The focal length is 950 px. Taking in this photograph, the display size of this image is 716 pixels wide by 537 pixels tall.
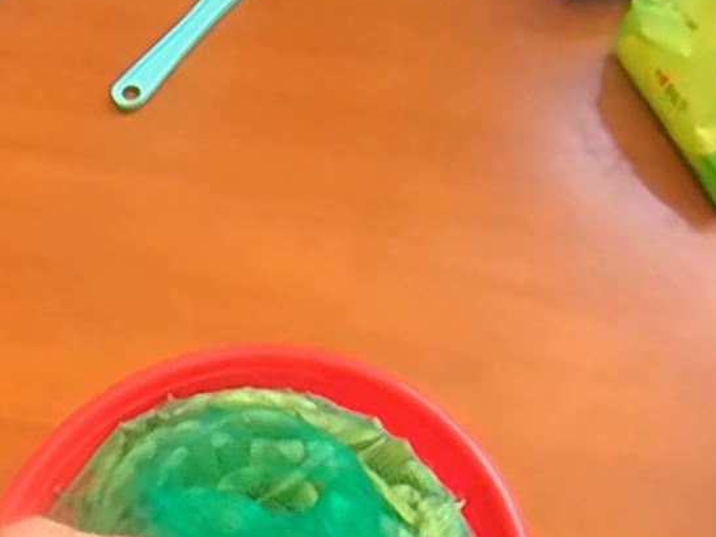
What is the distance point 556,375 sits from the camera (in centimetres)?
52.3

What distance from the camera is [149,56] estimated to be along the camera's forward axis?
0.610m

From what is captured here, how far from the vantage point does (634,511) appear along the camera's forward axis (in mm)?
487

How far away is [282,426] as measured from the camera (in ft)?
1.290

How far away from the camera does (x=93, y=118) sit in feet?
1.943

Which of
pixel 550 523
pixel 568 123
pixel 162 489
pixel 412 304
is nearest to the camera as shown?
pixel 162 489

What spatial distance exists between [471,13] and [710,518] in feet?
1.167

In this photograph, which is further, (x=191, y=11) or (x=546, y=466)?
(x=191, y=11)

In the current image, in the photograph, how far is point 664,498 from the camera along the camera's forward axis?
0.492m

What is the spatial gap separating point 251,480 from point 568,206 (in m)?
0.281

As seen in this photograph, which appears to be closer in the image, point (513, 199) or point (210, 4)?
point (513, 199)

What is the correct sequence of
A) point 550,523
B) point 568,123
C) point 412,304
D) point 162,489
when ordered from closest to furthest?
point 162,489 < point 550,523 < point 412,304 < point 568,123

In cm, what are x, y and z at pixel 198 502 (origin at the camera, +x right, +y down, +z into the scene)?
(-6.4, 9.3, 37.1)

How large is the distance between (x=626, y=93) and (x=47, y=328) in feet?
1.229

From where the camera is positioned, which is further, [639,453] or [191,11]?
[191,11]

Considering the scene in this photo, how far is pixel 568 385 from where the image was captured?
520 millimetres

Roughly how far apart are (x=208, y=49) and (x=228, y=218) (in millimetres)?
123

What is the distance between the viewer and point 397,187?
1.900 ft

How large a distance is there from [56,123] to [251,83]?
123 mm

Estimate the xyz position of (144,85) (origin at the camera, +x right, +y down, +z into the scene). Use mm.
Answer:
(-133, -113, 601)

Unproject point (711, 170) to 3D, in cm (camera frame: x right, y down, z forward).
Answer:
(20.1, -5.5, 55.3)

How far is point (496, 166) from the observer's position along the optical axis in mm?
585

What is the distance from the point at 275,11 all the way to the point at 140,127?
124 millimetres
